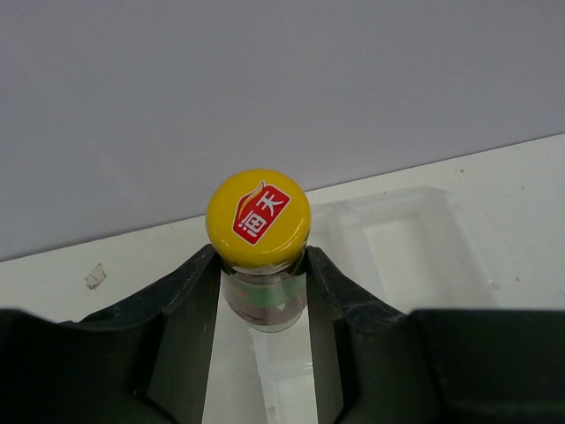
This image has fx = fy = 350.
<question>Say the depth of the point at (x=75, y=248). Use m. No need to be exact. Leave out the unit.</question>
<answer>0.45</answer>
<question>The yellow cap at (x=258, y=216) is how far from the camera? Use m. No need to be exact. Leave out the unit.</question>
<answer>0.11</answer>
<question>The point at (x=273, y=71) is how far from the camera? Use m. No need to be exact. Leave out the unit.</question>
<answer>0.28</answer>
